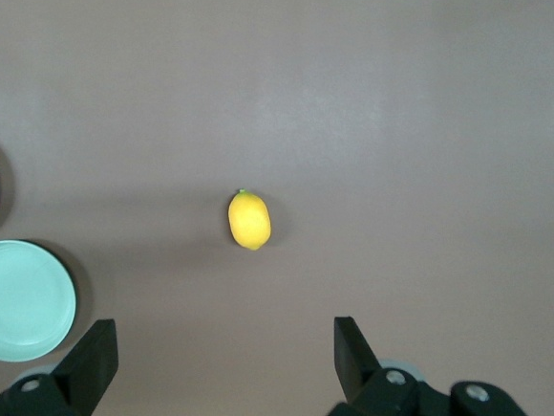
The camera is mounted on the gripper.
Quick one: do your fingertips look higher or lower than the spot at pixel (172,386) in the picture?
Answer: In the picture, the fingertips appear higher than the spot at pixel (172,386).
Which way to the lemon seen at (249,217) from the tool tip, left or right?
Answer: Hmm, right.
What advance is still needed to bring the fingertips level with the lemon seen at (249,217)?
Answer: Still 374 millimeters.
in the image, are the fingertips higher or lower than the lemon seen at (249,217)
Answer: The fingertips are lower in the image.
